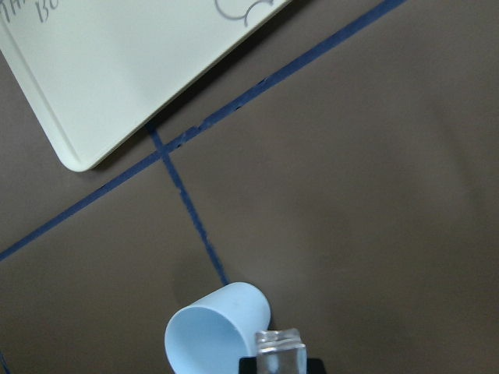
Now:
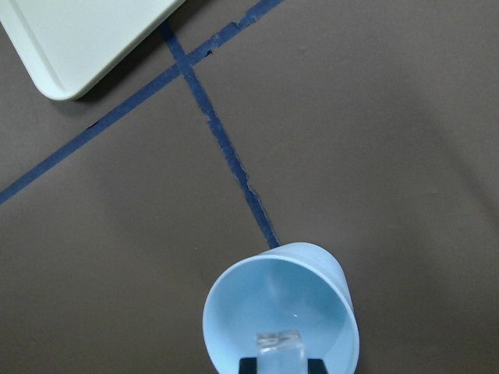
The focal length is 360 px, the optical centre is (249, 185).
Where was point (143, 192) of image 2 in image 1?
[136, 238]
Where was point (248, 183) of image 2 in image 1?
[207, 238]
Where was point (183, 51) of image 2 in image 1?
[162, 142]
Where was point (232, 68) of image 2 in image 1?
[195, 157]
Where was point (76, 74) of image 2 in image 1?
[88, 150]
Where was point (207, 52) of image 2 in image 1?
[177, 145]
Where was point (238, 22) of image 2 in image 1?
[198, 127]
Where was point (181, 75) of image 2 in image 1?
[161, 159]
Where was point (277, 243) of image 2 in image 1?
[226, 281]
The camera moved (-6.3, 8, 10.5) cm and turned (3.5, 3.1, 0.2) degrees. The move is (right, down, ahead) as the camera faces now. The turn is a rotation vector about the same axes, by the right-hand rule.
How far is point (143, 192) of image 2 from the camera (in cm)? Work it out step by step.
In image 1: (136, 238)
Lens distortion: small
Corrected for the turn = (136, 238) rotated by (-3.5, -3.1, -0.2) degrees = (113, 262)
Disparity in y = 262 − 192 = 70 px
Pixels from centre = 262 − 185 = 77 px
Depth = (focal length × move down − pixels from centre × move ahead) ÷ disparity = (360 × 8 − 77 × 10.5) ÷ 70 = (2880 − 808.5) ÷ 70 = 2071.5 ÷ 70 = 29.6 cm
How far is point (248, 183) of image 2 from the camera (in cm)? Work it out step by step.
In image 1: (207, 238)
Lens distortion: small
Corrected for the turn = (207, 238) rotated by (-3.5, -3.1, -0.2) degrees = (187, 261)
Disparity in y = 261 − 183 = 78 px
Pixels from centre = 261 − 185 = 76 px
Depth = (focal length × move down − pixels from centre × move ahead) ÷ disparity = (360 × 8 − 76 × 10.5) ÷ 78 = (2880 − 798) ÷ 78 = 2082 ÷ 78 = 26.7 cm
